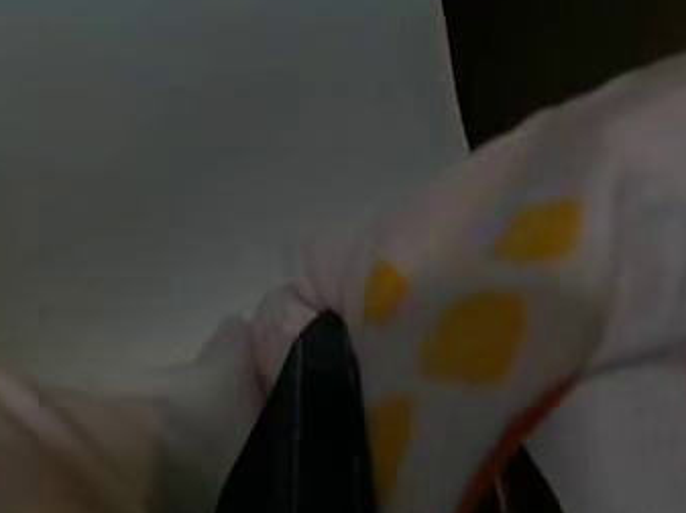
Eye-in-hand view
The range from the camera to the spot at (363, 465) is 3.0 in.
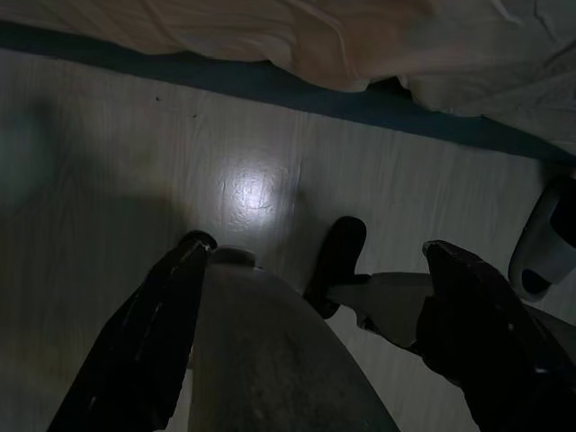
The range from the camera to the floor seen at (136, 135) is 22.3 in.
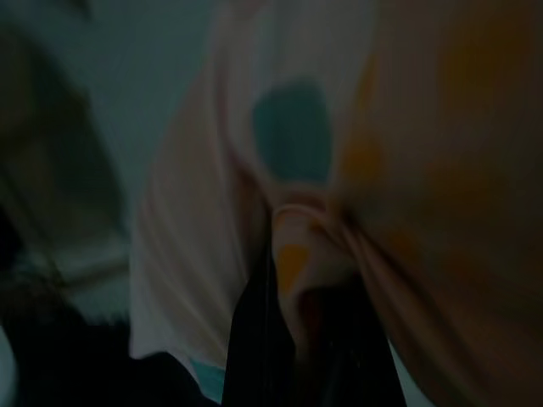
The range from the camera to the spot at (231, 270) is 3.8 in.
